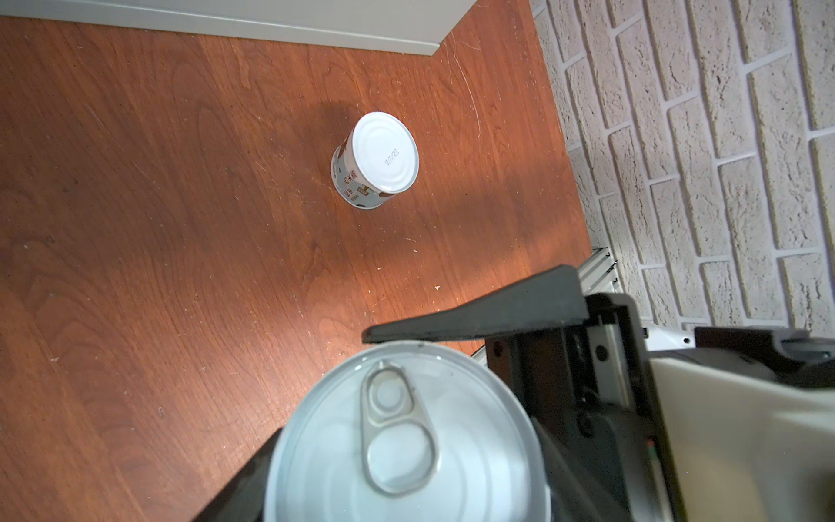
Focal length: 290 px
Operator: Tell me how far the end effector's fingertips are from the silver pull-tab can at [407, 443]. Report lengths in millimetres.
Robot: 16mm.
